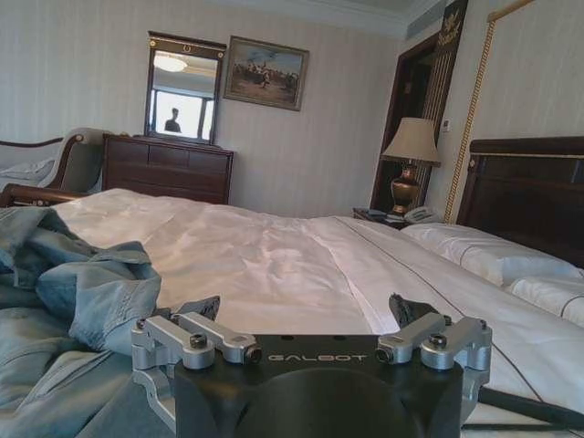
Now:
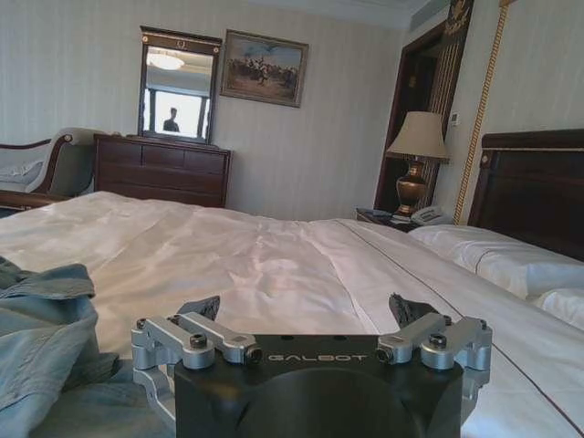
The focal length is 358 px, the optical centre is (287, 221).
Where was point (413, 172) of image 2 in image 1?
[407, 175]
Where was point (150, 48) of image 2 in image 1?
[157, 52]
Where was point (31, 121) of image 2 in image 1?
[41, 121]
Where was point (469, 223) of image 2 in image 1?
[457, 222]
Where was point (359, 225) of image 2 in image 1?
[356, 222]
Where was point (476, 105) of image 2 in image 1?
[466, 112]
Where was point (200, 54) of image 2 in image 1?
[204, 58]
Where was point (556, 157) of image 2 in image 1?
[534, 162]
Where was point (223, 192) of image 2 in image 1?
[225, 191]
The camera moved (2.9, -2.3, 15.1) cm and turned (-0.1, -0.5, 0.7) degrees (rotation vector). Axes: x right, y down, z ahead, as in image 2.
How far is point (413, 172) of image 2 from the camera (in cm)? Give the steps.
In image 1: (407, 175)
Lens distortion: small
With the camera's turn undone = (407, 175) rotated by (0.1, 0.5, -0.7) degrees = (410, 173)
Shift in x = 410 - 413 = -3 px, too small to triangulate
Estimated depth: about 255.5 cm
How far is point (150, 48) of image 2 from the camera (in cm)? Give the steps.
In image 1: (157, 52)
Lens distortion: small
With the camera's turn undone = (157, 52) rotated by (0.1, 0.5, -0.7) degrees = (158, 53)
Shift in x = 158 - 150 = 8 px, too small to triangulate
Estimated depth: about 334.6 cm
